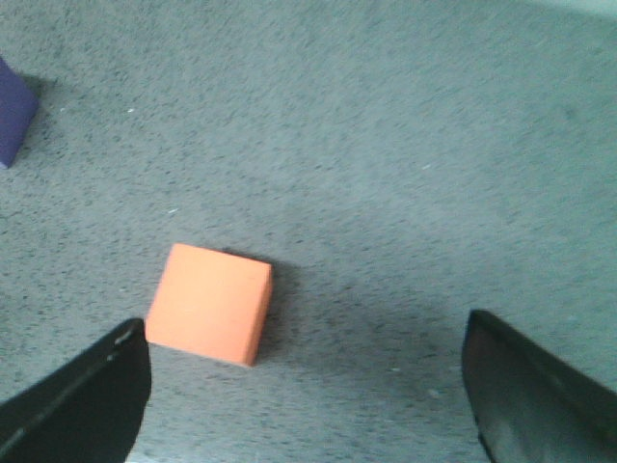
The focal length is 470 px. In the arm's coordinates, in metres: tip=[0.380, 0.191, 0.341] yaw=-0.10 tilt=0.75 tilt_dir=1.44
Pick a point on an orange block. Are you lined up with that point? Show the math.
Orange block: at (209, 304)
Spot straight below the gripper: (307, 394)
Gap right in the picture: about -0.058 m
Gap up in the picture: about 0.047 m
Picture right, in the arm's axes = (cos(yaw), sin(yaw)) = (cos(-0.10), sin(-0.10)) = (0.995, -0.100)
Picture up, in the arm's axes = (-sin(yaw), cos(yaw)) = (0.100, 0.995)
Move = gap right * picture right + gap up * picture up = -0.058 * (0.995, -0.100) + 0.047 * (0.100, 0.995) = (-0.053, 0.053) m
Target = tip + move = (0.380, 0.191) + (-0.053, 0.053) = (0.327, 0.244) m
Distance to move = sqrt((-0.053)^2 + 0.053^2) = 0.075 m
Lined up (within 0.02 m)? 0.075 >= 0.02, so no
